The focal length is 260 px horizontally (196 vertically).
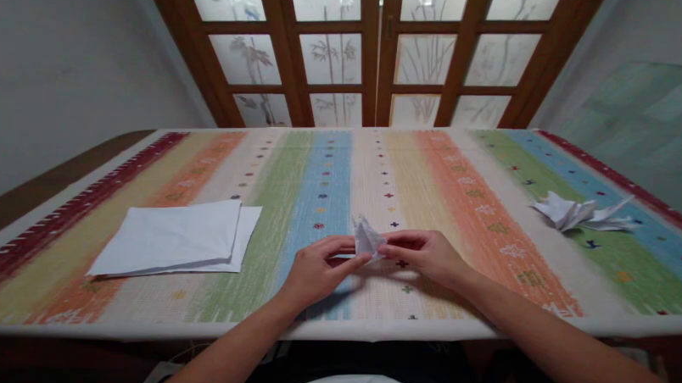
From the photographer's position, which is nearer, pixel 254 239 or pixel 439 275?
pixel 439 275

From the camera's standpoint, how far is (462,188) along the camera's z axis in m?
0.61

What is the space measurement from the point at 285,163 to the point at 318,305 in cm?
53.3

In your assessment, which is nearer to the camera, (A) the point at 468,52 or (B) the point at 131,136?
(B) the point at 131,136

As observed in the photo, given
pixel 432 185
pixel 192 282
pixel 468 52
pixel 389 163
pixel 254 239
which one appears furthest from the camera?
pixel 468 52

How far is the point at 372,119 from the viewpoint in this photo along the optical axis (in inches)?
96.49

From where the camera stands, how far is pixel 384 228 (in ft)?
1.60

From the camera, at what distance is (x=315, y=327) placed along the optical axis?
0.32 meters

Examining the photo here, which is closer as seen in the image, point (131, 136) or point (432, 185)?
point (432, 185)

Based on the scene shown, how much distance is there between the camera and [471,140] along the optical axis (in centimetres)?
87.8

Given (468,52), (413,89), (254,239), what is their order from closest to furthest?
1. (254,239)
2. (468,52)
3. (413,89)

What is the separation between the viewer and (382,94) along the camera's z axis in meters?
2.28

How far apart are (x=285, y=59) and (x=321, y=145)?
166.1 cm

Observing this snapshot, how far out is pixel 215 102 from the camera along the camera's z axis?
235.5cm

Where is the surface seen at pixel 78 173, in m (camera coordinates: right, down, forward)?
(-0.702, -0.055, 0.785)

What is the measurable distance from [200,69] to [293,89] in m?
0.64

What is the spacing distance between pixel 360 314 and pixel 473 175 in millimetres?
534

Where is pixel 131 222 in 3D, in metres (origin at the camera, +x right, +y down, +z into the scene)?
(-0.395, 0.083, 0.521)

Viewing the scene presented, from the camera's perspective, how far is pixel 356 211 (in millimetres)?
547

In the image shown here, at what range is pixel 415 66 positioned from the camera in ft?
6.84

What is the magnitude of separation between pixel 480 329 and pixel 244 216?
48.2 centimetres

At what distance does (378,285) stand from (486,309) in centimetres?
15.1

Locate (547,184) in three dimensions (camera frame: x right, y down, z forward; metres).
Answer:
(0.493, -0.020, 0.615)
